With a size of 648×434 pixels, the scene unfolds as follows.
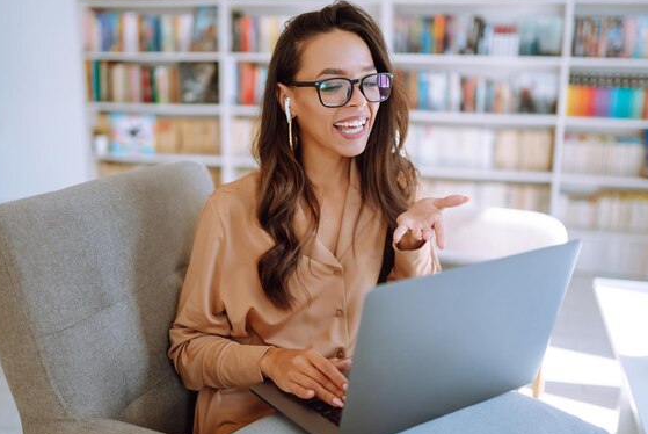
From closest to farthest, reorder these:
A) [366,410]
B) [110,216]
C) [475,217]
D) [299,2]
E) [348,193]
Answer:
[366,410], [110,216], [348,193], [475,217], [299,2]

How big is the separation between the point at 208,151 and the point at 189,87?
45cm

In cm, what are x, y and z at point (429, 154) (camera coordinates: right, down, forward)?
(67, -40, 407)

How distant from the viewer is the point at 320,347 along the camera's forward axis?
130cm

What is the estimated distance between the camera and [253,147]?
152 cm

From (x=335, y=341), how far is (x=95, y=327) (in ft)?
1.52

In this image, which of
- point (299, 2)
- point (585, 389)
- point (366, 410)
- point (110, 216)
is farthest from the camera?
point (299, 2)

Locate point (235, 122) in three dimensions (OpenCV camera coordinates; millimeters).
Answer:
(-599, -642, 4352)

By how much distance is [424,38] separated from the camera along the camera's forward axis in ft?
13.0

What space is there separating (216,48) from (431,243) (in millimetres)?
3265

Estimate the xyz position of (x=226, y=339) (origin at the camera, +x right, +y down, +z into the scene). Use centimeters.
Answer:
(-19, 24, 127)

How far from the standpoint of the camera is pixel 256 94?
4249 millimetres

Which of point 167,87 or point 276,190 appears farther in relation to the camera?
point 167,87

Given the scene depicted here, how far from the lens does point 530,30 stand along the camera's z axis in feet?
12.6

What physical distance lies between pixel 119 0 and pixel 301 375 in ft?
12.8

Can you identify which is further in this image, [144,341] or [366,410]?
[144,341]

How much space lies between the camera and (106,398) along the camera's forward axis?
112 cm

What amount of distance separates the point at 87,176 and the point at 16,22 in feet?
4.20

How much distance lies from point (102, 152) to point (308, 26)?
3.58m

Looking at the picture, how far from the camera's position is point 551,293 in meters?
0.92

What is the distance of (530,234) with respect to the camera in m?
1.79

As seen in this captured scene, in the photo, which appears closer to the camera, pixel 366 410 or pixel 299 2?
pixel 366 410

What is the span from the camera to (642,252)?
3913mm
